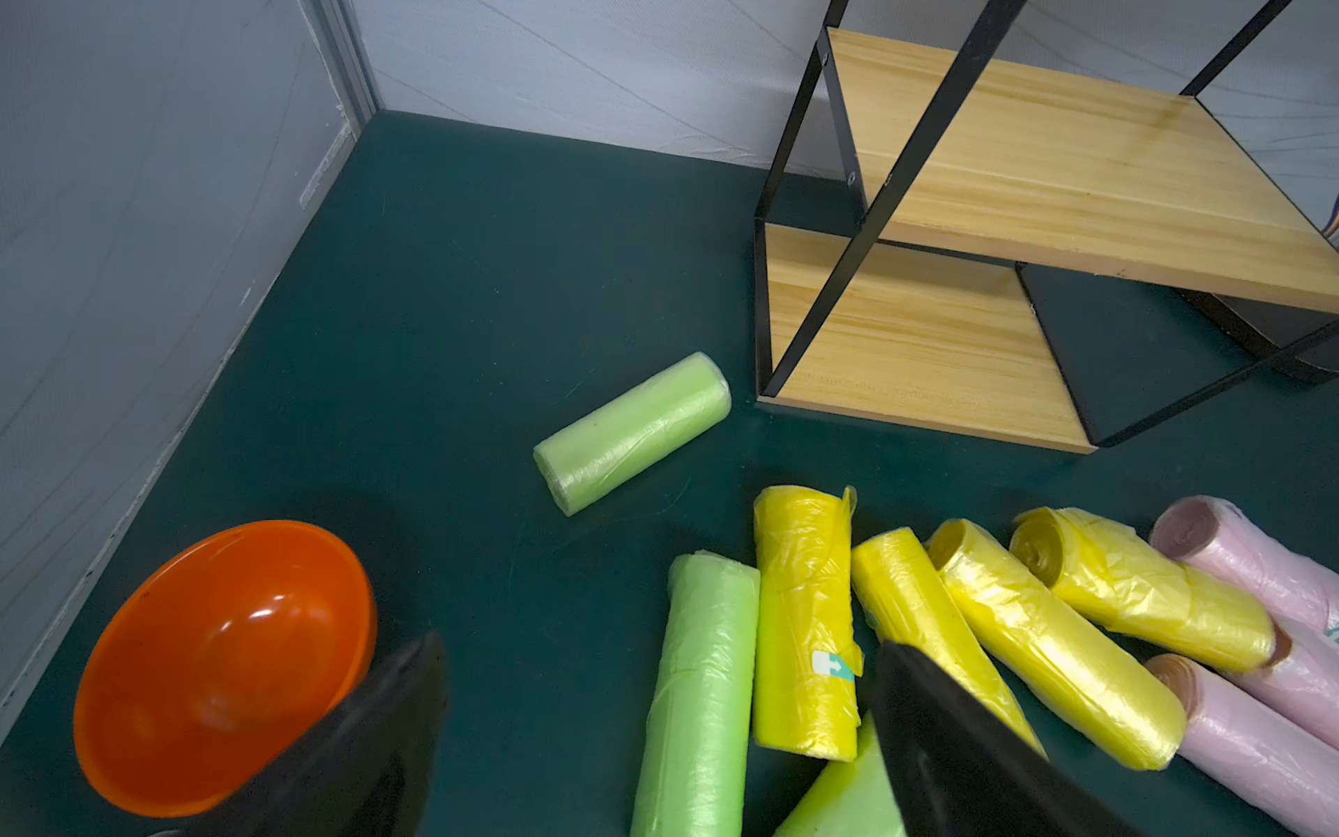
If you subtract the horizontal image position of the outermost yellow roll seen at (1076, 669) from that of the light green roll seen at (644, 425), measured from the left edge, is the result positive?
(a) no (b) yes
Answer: a
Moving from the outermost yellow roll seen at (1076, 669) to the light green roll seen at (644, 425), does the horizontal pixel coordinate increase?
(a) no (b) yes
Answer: a
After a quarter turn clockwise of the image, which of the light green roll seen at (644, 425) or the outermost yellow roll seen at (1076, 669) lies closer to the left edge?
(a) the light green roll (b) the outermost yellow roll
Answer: b
